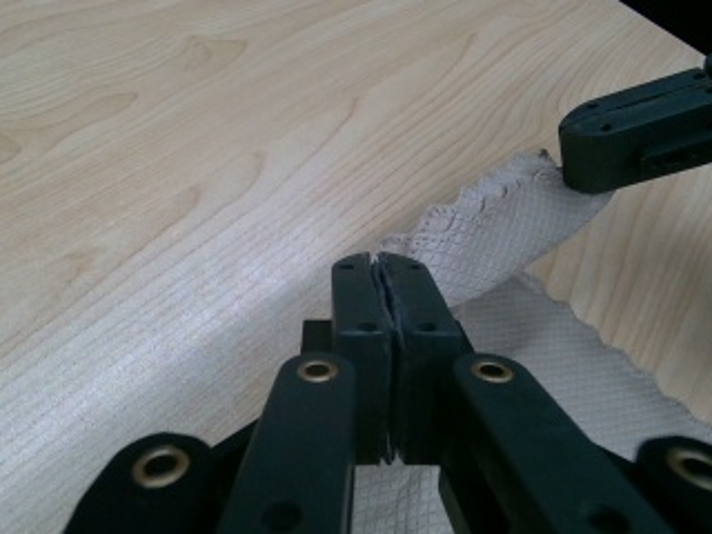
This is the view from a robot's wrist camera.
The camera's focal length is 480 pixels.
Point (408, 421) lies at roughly 0.077 meters from the camera.
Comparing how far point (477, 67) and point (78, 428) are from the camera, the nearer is point (78, 428).
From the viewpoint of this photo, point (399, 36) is 0.283 meters away.
